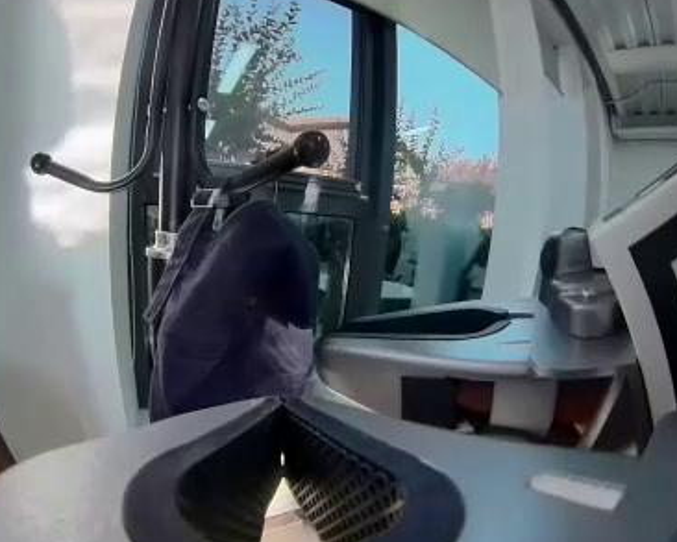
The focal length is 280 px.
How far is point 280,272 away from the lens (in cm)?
14.4

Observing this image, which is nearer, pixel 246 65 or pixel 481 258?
pixel 246 65

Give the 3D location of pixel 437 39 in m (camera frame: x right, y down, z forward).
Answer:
(0.438, -0.906, 0.930)

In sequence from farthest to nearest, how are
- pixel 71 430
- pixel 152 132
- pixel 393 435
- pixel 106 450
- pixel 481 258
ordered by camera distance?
pixel 481 258 → pixel 71 430 → pixel 152 132 → pixel 393 435 → pixel 106 450

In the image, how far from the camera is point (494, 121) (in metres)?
1.334

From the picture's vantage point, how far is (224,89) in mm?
671

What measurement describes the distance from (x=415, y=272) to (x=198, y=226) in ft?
3.989

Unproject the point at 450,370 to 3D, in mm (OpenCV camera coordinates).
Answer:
(39, 34, 93)

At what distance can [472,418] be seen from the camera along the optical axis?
0.091 metres

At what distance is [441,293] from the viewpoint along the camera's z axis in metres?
1.437

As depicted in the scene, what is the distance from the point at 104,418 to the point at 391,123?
1.162 m

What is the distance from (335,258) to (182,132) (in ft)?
2.935

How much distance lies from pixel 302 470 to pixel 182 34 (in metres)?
0.309

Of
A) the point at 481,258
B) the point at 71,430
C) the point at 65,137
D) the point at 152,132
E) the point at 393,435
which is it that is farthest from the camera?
the point at 481,258

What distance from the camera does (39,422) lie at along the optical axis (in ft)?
1.015

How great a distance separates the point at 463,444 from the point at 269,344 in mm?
110

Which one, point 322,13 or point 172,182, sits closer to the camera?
point 172,182

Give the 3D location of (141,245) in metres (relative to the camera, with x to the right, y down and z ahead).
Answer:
(-0.500, -0.067, 0.597)

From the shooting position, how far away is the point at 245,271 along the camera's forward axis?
138mm

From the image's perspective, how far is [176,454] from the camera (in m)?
0.058

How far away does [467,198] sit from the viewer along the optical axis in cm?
134.2

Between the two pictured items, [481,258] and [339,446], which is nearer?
[339,446]

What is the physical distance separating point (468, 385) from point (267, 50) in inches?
38.98
